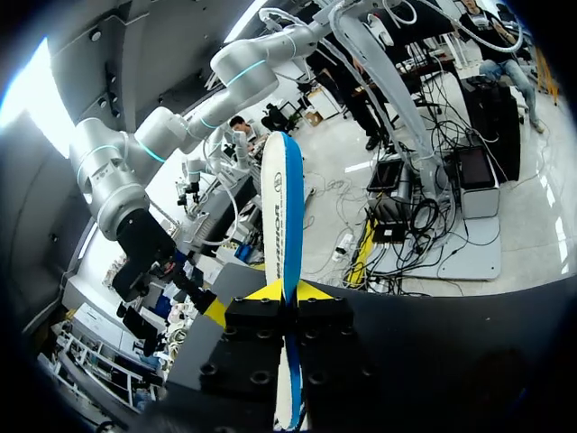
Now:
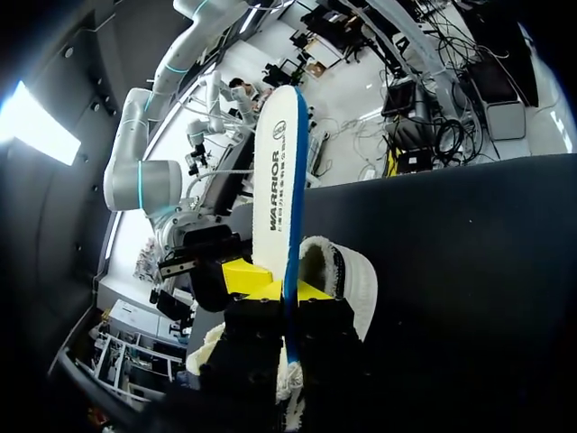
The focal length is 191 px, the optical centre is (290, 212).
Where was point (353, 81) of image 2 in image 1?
[346, 137]
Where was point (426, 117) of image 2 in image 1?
[407, 196]
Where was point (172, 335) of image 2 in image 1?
[135, 352]
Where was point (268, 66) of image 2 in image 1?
[269, 105]
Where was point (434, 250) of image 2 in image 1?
[371, 341]
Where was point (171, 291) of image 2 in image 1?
[138, 309]
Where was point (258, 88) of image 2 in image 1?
[256, 131]
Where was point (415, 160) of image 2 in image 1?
[390, 232]
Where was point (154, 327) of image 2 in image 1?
[117, 340]
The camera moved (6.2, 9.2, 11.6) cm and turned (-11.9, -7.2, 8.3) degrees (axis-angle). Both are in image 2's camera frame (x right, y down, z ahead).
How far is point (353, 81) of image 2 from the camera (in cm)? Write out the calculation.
Match in image 1: (346, 137)
Lens distortion: too large to triangulate
Depth ≈ 201.1 cm
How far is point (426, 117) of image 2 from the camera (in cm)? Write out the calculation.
Match in image 1: (407, 196)
Lens distortion: too large to triangulate
Depth ≈ 65.5 cm
